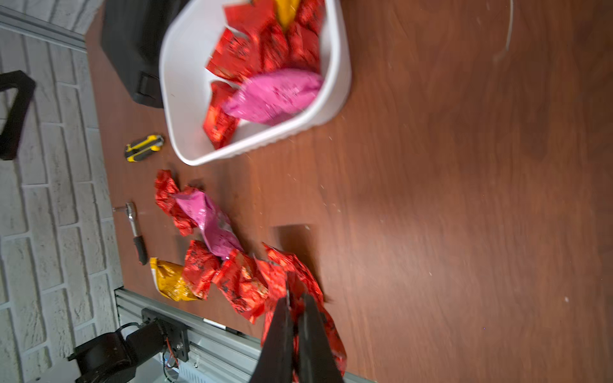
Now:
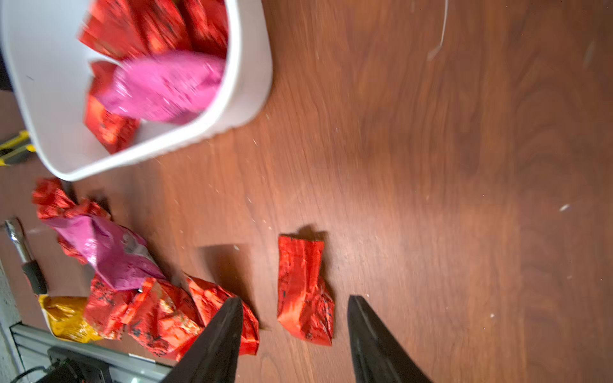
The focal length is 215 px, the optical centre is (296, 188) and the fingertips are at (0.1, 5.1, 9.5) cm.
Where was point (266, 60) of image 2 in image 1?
[348, 72]
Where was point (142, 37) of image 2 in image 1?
[261, 61]
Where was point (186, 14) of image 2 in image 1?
[289, 43]
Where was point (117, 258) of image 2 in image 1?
[213, 230]
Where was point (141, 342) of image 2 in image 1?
[227, 297]
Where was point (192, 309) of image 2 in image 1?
[266, 279]
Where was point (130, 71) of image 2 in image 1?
[250, 84]
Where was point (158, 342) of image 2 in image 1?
[239, 300]
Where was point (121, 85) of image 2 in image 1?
[242, 94]
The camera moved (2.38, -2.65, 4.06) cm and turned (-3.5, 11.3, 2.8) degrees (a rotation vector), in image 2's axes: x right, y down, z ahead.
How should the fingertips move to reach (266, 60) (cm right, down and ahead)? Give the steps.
Same point in image 1: (348, 72)
Lens distortion: small
Without the rotation = (348, 72) rotated by (3.5, -11.3, -2.8) degrees = (300, 56)
Parallax in x = 300 - 266 = 34 px
Pixels from centre = 300 - 296 = 4 px
Depth = (focal length * move right - pixels from centre * move ahead) / parallax = (215 * 2.38 - 4 * 4.06) / 34 = (511.7 - 16.24) / 34 = 495.46 / 34 = 14.6 cm
Right of the camera: about -2.1 cm
Down from the camera: about -8.1 cm
Offset = (right, down, depth) - fingertips = (-2.1, -8.1, 14.6) - (0.1, 5.1, 9.5) = (-2.2, -13.2, 5.1) cm
Would closing now pinch that exact spot? no
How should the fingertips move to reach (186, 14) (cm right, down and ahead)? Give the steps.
Same point in image 1: (289, 43)
Lens distortion: small
Without the rotation = (289, 43) rotated by (3.5, -11.3, -2.8) degrees = (236, 20)
Parallax in x = 236 - 186 = 50 px
Pixels from centre = 236 - 296 = -60 px
Depth = (focal length * move right - pixels from centre * move ahead) / parallax = (215 * 2.38 - (-60) * 4.06) / 50 = (511.7 - (-243.6)) / 50 = 755.3 / 50 = 15.1 cm
Right of the camera: about -7.7 cm
Down from the camera: about -11.4 cm
Offset = (right, down, depth) - fingertips = (-7.7, -11.4, 15.1) - (0.1, 5.1, 9.5) = (-7.8, -16.5, 5.6) cm
Would closing now pinch that exact spot? no
